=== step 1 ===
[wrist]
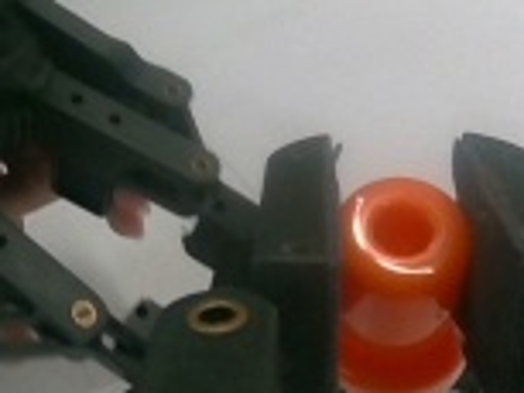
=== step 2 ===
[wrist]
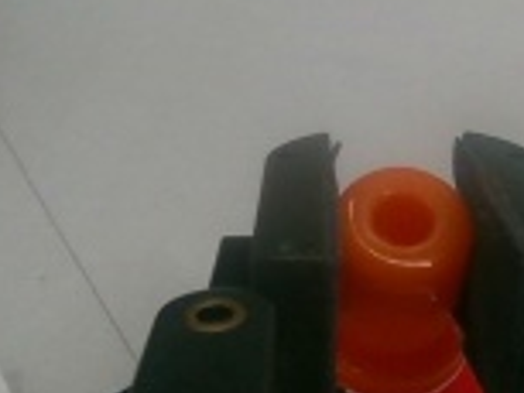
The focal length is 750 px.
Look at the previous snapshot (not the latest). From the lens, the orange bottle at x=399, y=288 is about 9.0 centimetres away.
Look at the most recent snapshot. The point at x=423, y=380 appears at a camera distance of 9.5 centimetres.
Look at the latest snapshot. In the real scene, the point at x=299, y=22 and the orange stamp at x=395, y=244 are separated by 14.1 centimetres, point to point.
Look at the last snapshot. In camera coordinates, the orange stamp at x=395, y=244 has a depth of 9.0 centimetres.
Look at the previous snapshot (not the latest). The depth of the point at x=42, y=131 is 18.7 centimetres.
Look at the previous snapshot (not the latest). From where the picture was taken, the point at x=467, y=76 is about 35.7 centimetres away.
